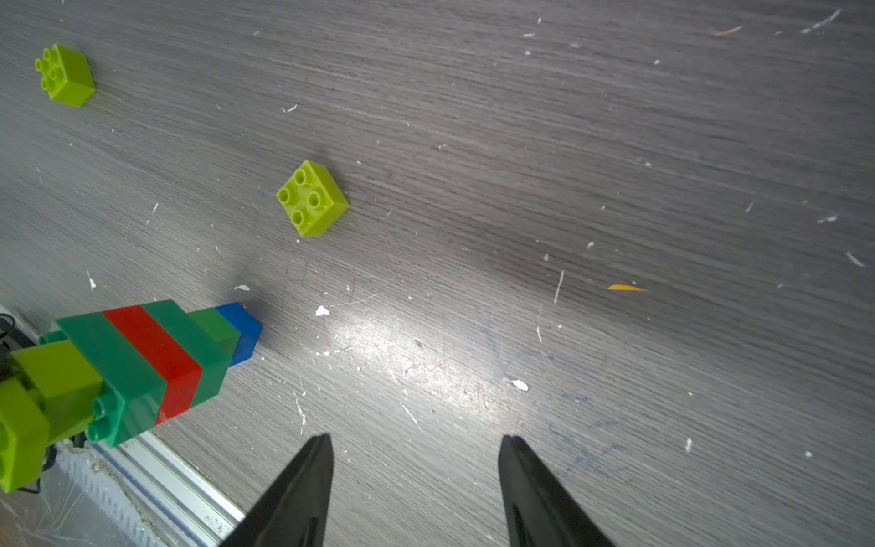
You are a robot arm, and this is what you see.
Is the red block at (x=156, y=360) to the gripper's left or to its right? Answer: left
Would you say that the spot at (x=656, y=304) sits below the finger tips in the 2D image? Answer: no
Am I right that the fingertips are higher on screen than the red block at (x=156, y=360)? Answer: no
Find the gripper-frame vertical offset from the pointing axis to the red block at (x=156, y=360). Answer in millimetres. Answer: down: 28
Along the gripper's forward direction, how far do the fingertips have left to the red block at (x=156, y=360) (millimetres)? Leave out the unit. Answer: 69
